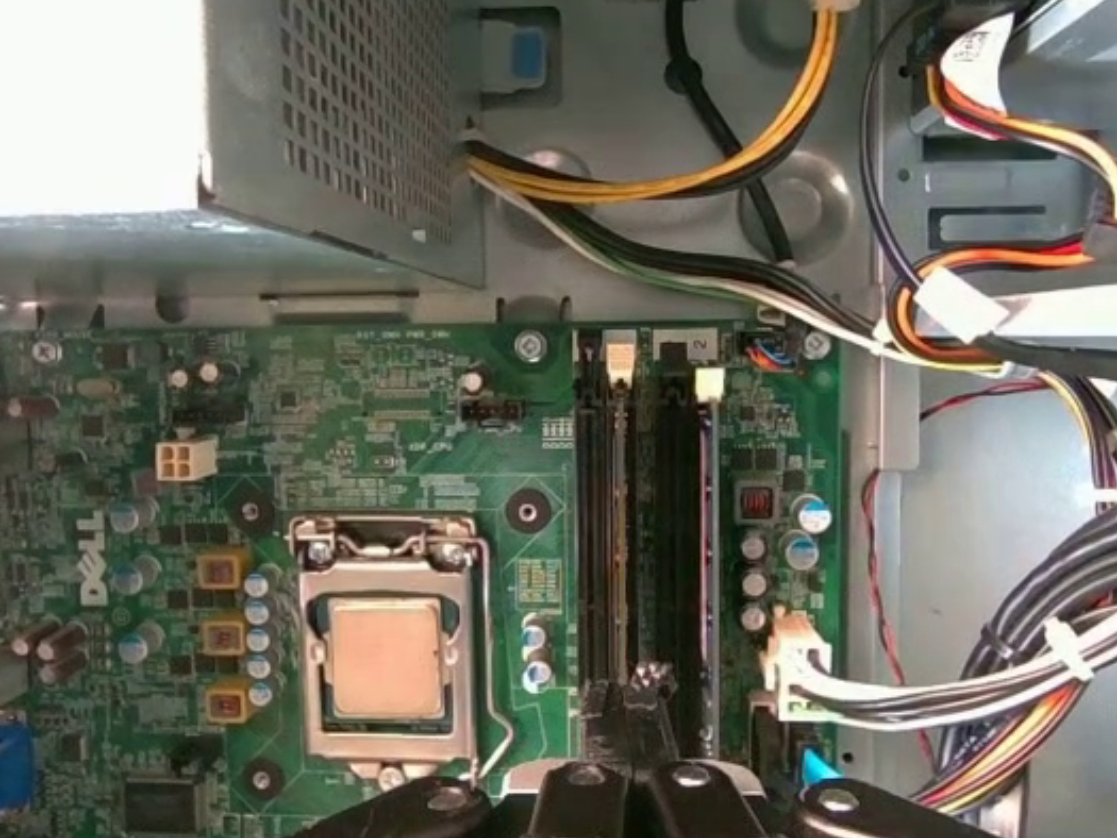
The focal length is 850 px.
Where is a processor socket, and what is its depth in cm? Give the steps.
Location: (388, 651)
Edges: (386, 515), (386, 764)
Apparent size = 764 − 515 = 249 px
True size ≈ 6.7 cm
Distance from the camera = focal length × true size / apparent size = 850 × 6.7 / 249 = 22.9 cm
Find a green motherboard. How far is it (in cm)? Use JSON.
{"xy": [424, 445], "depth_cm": 22.3}
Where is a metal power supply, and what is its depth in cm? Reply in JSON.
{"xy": [318, 60], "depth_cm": 10.7}
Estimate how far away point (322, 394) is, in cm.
22.4
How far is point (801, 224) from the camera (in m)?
0.225
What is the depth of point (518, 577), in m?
0.223
